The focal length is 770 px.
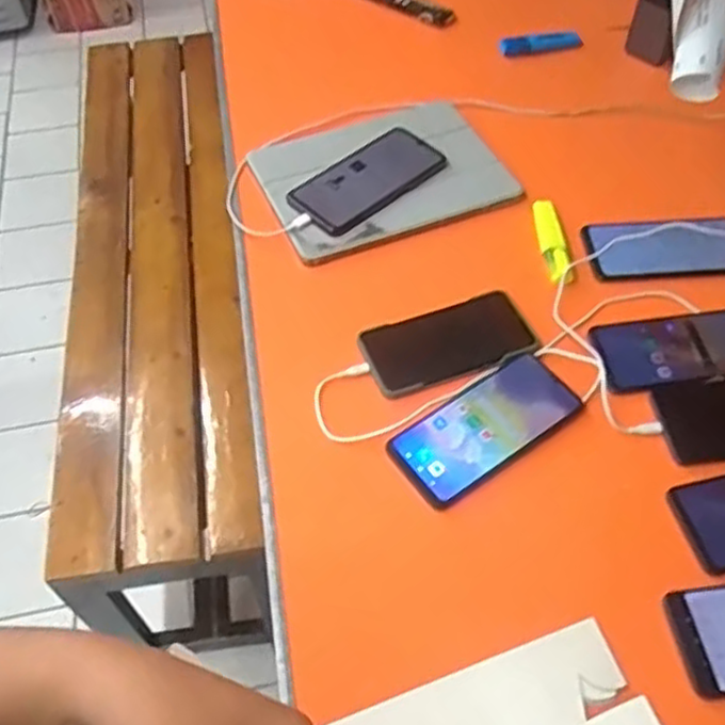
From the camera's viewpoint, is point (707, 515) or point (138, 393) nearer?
point (707, 515)

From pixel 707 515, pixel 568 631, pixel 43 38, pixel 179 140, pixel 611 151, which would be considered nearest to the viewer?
pixel 568 631

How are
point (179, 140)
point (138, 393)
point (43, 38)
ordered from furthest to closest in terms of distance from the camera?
1. point (43, 38)
2. point (179, 140)
3. point (138, 393)

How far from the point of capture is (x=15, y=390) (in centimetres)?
163.6

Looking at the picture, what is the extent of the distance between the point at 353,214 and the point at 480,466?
301 millimetres

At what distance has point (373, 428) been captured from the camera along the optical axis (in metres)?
0.651

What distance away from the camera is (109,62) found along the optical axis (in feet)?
4.921

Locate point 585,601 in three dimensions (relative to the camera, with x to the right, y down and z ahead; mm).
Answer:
(162, 174, 557)

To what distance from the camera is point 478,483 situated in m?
0.617

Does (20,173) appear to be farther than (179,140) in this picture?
Yes

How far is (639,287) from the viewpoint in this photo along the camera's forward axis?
0.744 m

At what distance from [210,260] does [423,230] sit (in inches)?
20.74

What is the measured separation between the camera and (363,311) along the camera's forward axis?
0.721 metres

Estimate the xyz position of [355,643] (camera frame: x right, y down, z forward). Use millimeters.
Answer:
(-5, 213, 580)

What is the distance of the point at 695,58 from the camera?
58.7 centimetres

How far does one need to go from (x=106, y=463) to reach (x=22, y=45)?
1.817 metres

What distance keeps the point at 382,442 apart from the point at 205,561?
43.0cm

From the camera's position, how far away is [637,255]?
756 mm

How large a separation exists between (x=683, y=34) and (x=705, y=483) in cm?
35.3

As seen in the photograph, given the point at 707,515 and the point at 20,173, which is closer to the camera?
the point at 707,515

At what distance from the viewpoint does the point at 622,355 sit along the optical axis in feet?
2.261

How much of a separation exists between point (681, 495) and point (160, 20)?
2.287 metres

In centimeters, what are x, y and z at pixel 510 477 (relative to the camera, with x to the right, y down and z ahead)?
(11.9, 9.3, 61.9)
